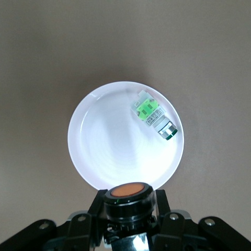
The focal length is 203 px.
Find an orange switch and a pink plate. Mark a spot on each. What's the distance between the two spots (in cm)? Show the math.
Orange switch: pixel (127, 192), depth ≈ 13.2 cm
Pink plate: pixel (106, 141), depth ≈ 33.5 cm
Offset across the image ≈ 5.5 cm
Depth offset = 33.5 - 13.2 = 20.3 cm
Straight-line distance = sqrt(offset across the image^2 + depth offset^2) = sqrt(5.5^2 + 20.3^2) = 21.0 cm
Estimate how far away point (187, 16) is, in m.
0.31
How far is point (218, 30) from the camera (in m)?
0.31
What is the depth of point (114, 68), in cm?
32.7
